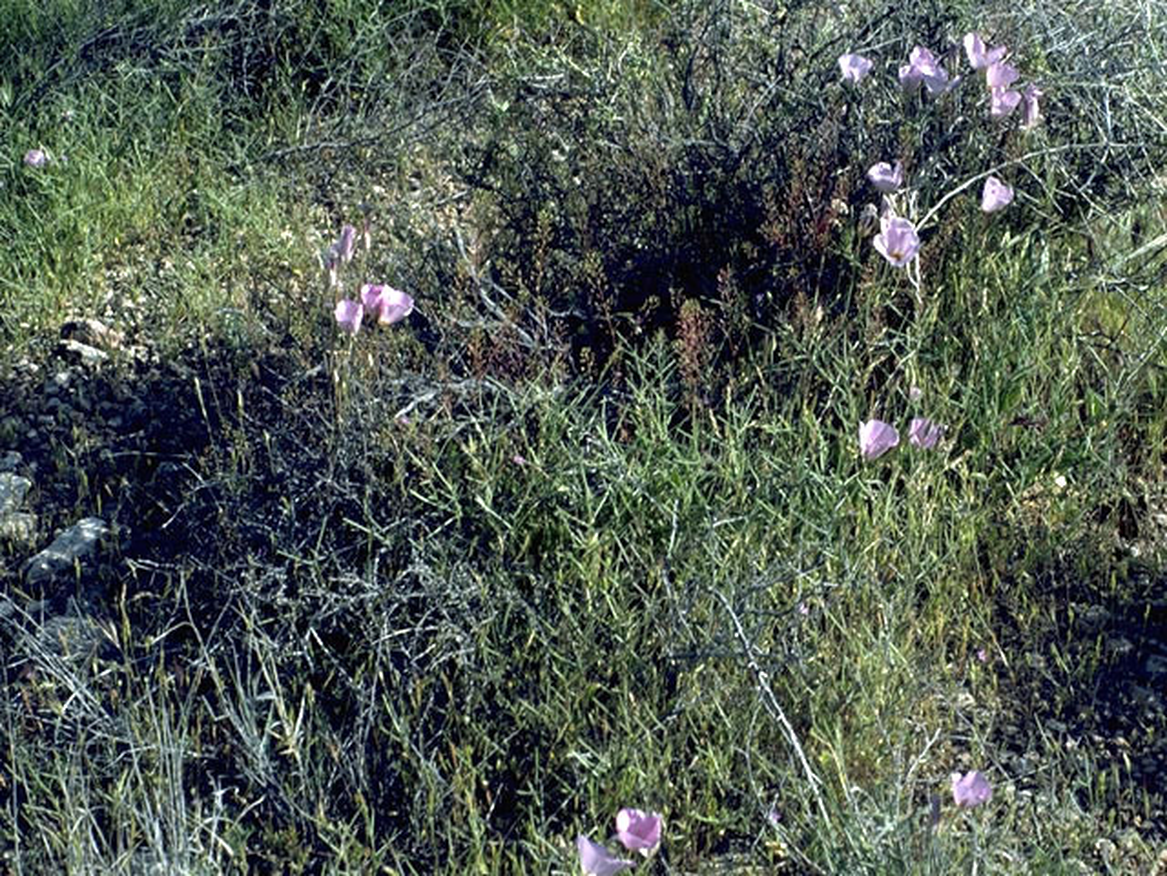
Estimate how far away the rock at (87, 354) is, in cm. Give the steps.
Edges: (61, 340), (105, 361)
Actual size: about 11.1 cm
Apparent size = sqrt((105 - 61)^2 + (361 - 340)^2) = 49 px
Focal length: about 1660 px
Distance = focal length * actual size / apparent size = 1660 * 11.1 / 49 = 376.0 cm
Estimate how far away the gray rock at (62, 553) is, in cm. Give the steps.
Edges: (26, 575), (105, 522)
Actual size: about 18.0 cm
Apparent size = sqrt((105 - 26)^2 + (575 - 522)^2) = 95 px
Distance = focal length * actual size / apparent size = 1660 * 18.0 / 95 = 314.5 cm
